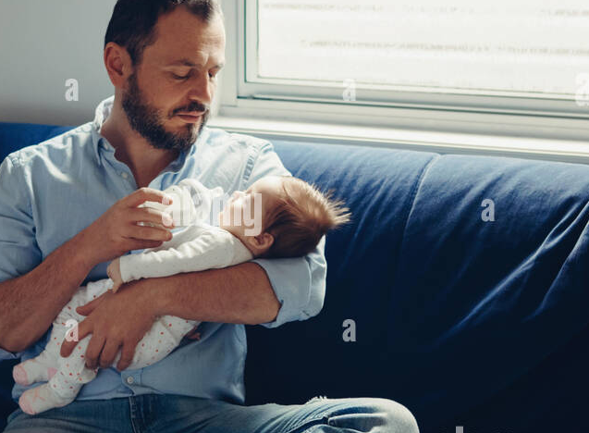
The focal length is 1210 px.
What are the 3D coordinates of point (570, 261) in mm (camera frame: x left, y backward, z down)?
(-439, -1970, 72)

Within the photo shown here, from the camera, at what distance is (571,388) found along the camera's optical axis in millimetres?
1995

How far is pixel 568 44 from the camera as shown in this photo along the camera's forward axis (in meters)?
2.43

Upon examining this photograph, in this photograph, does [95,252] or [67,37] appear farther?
[67,37]

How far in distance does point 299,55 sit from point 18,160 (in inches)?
30.9

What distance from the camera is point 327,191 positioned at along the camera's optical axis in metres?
2.21

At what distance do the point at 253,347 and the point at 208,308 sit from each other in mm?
339

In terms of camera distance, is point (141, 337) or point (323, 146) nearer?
point (141, 337)

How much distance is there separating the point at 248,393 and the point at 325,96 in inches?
28.4

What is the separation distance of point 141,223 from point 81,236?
0.36ft

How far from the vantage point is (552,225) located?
6.69 feet

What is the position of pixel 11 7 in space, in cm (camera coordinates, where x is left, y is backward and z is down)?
(62, -262, -45)

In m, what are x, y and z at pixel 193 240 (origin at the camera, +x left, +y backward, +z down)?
(0.16, -1.86, 0.04)

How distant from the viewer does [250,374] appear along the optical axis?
2197 millimetres

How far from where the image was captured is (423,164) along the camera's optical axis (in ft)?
7.29

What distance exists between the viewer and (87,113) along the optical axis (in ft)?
8.53

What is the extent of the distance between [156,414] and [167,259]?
0.26 m

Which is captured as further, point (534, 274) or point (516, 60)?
point (516, 60)

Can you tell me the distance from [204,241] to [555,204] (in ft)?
2.00

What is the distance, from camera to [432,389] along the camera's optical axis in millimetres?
2073

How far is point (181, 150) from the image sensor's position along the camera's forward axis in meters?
2.03
